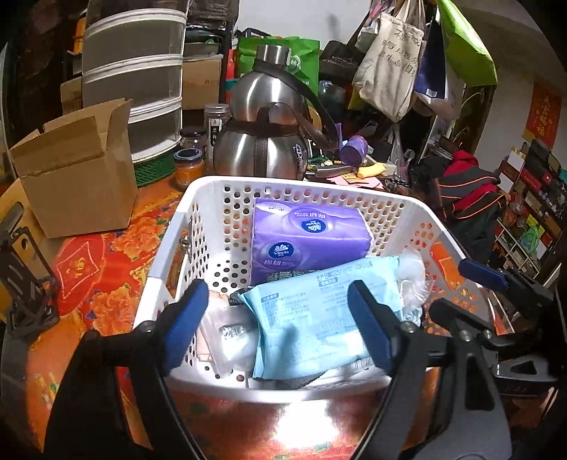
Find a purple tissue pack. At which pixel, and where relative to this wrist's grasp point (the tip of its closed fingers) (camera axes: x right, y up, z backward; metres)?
(305, 237), offset (0.025, 0.022, -0.064)

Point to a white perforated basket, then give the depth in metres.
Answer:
[213,198], 0.234 metres

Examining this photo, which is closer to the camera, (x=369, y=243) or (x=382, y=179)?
(x=369, y=243)

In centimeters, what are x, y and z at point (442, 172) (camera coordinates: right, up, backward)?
(64.7, 20.3, -65.9)

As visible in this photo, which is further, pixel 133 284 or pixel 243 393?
pixel 133 284

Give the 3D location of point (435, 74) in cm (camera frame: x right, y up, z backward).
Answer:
(51.6, 49.1, -44.0)

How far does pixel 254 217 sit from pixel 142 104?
0.34 meters

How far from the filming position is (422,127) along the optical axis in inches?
30.58

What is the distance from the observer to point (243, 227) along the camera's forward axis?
0.27 metres

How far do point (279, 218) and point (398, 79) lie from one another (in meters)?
0.72

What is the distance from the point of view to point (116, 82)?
0.24 metres

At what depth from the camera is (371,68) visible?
0.56 metres

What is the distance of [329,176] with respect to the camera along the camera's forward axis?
47.6 cm

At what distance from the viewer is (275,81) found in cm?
26.3

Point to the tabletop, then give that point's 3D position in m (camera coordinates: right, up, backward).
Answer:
[106,255], at (-0.266, -0.049, -0.259)

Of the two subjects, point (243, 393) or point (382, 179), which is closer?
point (243, 393)

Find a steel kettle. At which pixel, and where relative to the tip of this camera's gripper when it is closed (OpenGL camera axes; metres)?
(262, 142), offset (-0.022, 0.154, -0.171)

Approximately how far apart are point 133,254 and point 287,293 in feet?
0.80

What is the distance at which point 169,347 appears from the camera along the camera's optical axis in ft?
0.21

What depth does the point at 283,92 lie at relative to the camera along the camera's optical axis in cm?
26.9

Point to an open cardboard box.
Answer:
(78,170)

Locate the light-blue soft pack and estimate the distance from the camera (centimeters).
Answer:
[319,318], 17.0 centimeters

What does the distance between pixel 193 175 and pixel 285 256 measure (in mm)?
278
